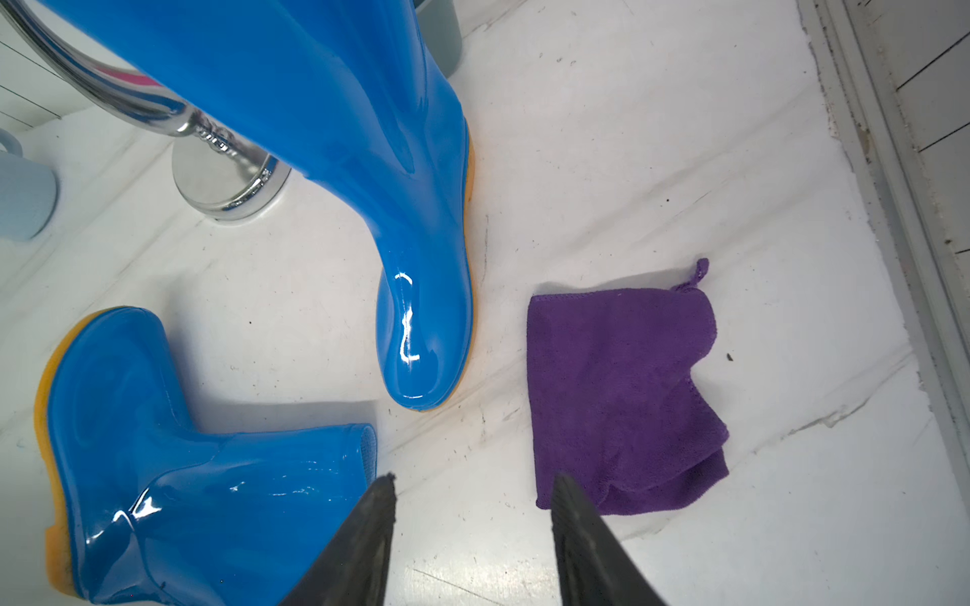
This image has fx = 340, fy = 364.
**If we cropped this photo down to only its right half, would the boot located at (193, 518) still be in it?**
no

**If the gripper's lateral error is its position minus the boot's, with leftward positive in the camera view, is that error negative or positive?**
negative

